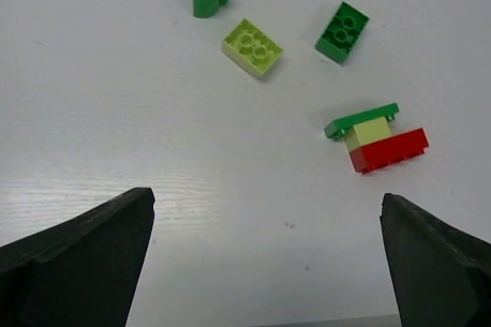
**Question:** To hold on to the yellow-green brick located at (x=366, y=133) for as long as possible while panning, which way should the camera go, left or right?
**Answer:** Right

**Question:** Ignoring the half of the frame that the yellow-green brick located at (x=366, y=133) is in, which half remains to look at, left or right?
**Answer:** Left

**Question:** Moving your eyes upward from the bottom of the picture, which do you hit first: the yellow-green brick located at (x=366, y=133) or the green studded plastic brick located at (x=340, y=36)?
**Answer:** The yellow-green brick

